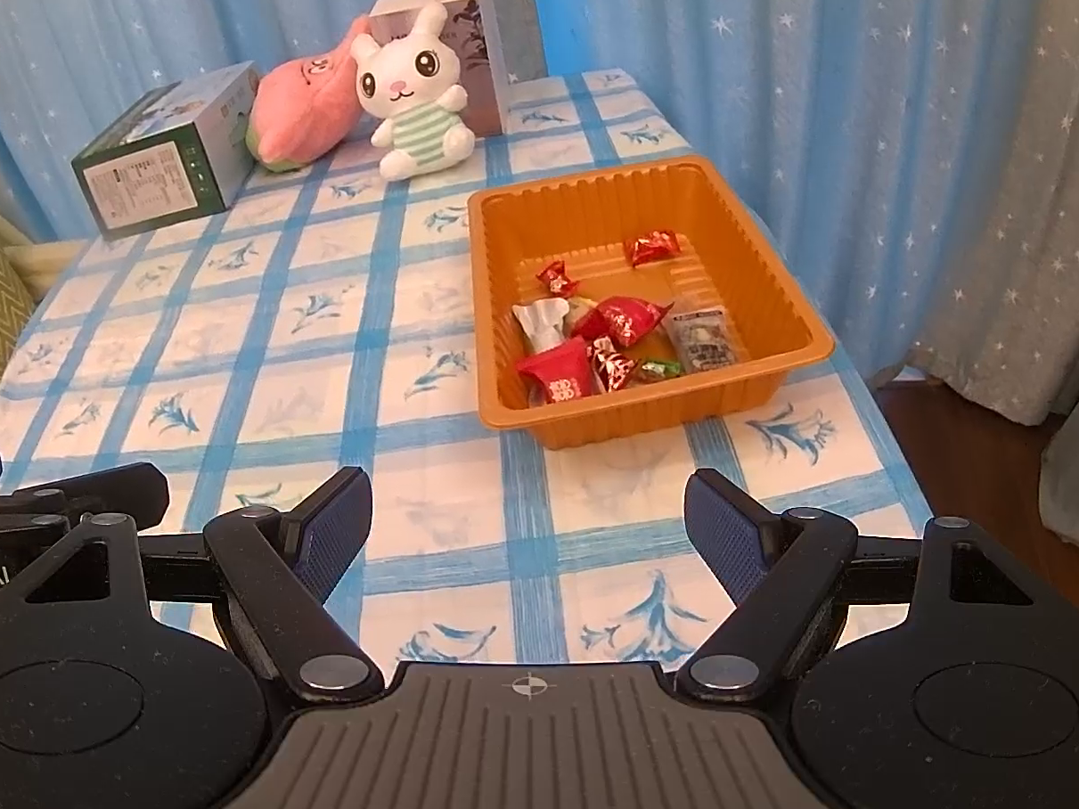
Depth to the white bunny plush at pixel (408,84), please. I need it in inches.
Approximately 27.2 inches.

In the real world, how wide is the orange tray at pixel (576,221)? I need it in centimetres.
It's about 21.6 centimetres across.

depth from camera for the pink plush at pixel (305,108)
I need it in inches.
30.5 inches from the camera.

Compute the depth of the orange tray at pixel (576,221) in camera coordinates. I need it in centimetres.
Somewhere near 58.4 centimetres.

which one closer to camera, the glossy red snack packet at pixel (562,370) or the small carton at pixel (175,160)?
I'd say the glossy red snack packet.

